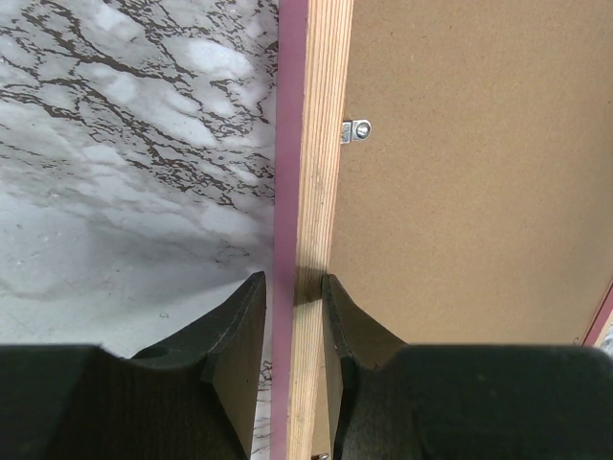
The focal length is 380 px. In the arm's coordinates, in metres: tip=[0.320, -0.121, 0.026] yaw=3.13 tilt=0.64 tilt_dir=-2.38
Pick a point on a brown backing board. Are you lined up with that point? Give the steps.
Brown backing board: at (460, 192)
Where the gripper would land if lowered vertically: (292, 282)
Error right in the picture ~ 0.094 m
Error up in the picture ~ 0.020 m
Picture right, in the arm's axes = (cos(yaw), sin(yaw)) = (cos(3.13), sin(3.13)) = (-1.000, 0.012)
Picture up, in the arm's axes = (-sin(yaw), cos(yaw)) = (-0.012, -1.000)
Move = error right * picture right + error up * picture up = 0.094 * (-1.000, 0.012) + 0.020 * (-0.012, -1.000) = (-0.094, -0.019) m
New position = tip + move = (0.320, -0.121) + (-0.094, -0.019) = (0.226, -0.140) m
Distance to move = sqrt((-0.094)**2 + (-0.019)**2) = 0.096 m
Lined up (within 0.02 m)? 0.096 >= 0.02, so no
